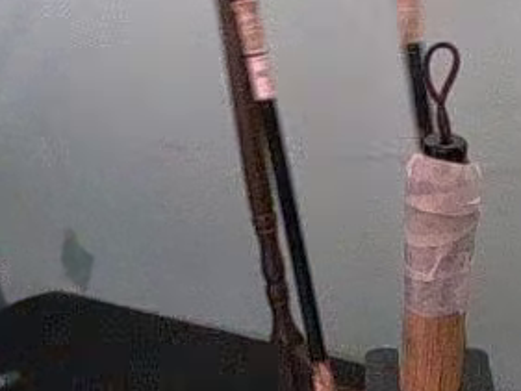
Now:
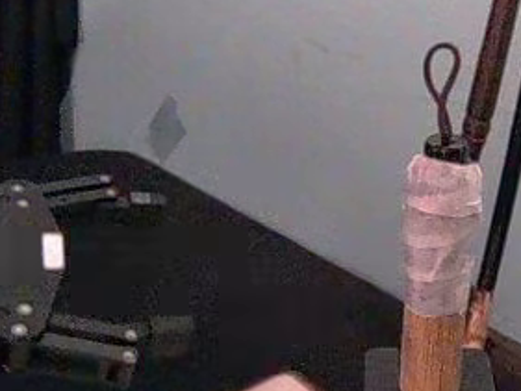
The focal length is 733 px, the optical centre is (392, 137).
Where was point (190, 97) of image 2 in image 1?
[83, 224]
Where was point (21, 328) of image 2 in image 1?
out of view
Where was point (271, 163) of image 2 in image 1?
[173, 264]
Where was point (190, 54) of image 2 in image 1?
[68, 185]
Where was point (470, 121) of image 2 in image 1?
[255, 217]
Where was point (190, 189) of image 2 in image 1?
[112, 310]
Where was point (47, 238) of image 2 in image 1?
out of view
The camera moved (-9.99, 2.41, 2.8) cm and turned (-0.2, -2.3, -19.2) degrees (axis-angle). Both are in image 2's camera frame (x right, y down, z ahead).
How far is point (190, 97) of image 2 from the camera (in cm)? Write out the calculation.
Same point in image 1: (83, 224)
Lens distortion: small
Without the rotation = (83, 224) rotated by (0.2, 2.3, 19.2) degrees = (106, 120)
Parallax in x = 106 - 190 = -84 px
Pixels from centre = 106 - 392 = -286 px
Depth = (focal length * move right - pixels from centre * move ahead) / parallax = (733 * (-9.99) - (-286) * 2.8) / (-84) = (-7322.67 - (-800.8)) / (-84) = -6521.87 / (-84) = 77.6 cm
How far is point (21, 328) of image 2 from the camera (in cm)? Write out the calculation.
Same point in image 1: out of view, so can't triangulate
Depth ≈ 27.9 cm
